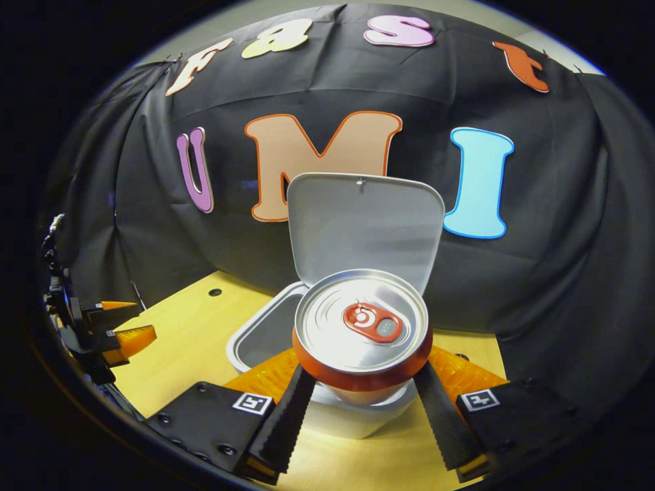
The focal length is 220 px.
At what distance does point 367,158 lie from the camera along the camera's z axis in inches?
16.32

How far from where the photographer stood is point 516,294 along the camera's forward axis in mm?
392

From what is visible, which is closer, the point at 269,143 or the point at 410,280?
the point at 410,280

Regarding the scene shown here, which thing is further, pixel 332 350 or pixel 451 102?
pixel 451 102

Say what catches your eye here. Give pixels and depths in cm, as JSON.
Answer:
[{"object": "pop can", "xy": [362, 334], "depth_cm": 8.3}]

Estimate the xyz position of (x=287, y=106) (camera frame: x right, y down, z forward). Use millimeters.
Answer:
(-109, -362, 401)

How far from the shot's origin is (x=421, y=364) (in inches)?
3.33

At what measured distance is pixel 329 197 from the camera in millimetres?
246

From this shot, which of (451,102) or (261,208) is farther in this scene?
(261,208)

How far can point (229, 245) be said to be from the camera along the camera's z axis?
0.65 metres

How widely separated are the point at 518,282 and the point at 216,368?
2.599ft

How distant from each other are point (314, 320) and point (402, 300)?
41 mm

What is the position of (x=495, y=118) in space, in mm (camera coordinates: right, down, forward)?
(362, -343, 303)

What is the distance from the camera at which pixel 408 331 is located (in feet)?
0.27

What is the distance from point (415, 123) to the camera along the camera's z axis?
1.198ft

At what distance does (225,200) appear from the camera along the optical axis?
0.55 metres

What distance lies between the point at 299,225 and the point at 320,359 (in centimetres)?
22.2

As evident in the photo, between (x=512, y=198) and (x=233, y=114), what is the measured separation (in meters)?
0.73
